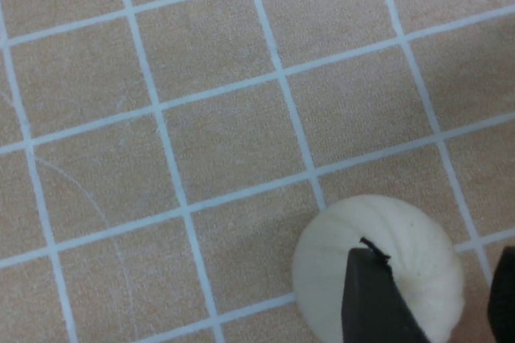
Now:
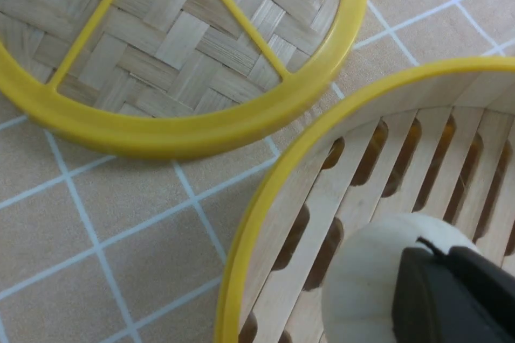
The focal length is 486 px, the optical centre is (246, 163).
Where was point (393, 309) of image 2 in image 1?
on the gripper
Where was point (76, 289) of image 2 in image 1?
[377, 81]
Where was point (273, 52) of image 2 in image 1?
out of view
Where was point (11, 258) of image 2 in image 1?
[305, 31]
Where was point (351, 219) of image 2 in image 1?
out of view
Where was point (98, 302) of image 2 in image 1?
[403, 101]
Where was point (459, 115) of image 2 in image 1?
out of view
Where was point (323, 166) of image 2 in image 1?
out of view
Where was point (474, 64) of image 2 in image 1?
out of view
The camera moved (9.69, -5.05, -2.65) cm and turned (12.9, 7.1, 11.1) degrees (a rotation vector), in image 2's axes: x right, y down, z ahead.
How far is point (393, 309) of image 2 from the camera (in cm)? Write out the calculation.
Same point in image 1: it moves with the camera, so can't triangulate
Estimated depth: about 11.9 cm
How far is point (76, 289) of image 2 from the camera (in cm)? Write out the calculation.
Same point in image 1: (377, 81)
Lens distortion: small
Corrected for the turn = (377, 81) rotated by (-12.9, -7.1, -11.1) degrees = (306, 174)
Disparity in x = 306 - 76 = 230 px
Pixels from centre = 306 - 246 = 60 px
Depth = (focal length * move right - pixels from centre * move ahead) / disparity = (486 * 9.69 - 60 * (-2.65)) / 230 = (4709.34 - (-159)) / 230 = 4868.34 / 230 = 21.2 cm
